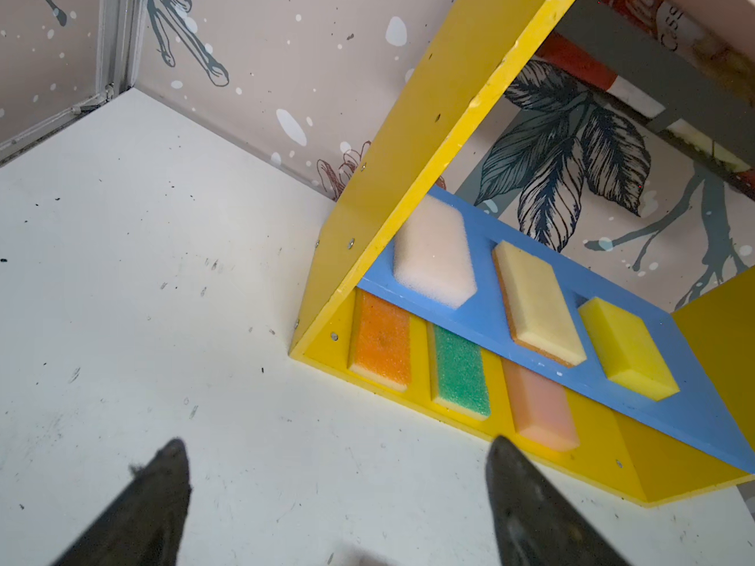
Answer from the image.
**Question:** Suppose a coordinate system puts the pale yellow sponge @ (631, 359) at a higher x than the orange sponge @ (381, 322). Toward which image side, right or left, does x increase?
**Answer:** right

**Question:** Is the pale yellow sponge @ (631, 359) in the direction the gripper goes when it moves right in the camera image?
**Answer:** yes

